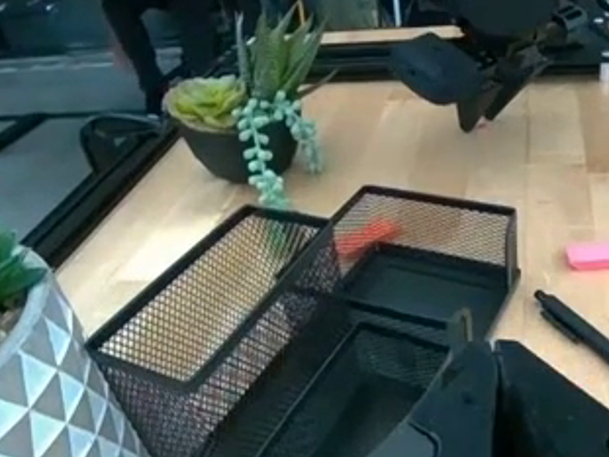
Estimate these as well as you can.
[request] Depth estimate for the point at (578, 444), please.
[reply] 6.3 centimetres.
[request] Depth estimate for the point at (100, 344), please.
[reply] 25.7 centimetres.
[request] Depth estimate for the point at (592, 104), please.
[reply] 55.2 centimetres.
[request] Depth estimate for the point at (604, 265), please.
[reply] 36.9 centimetres.
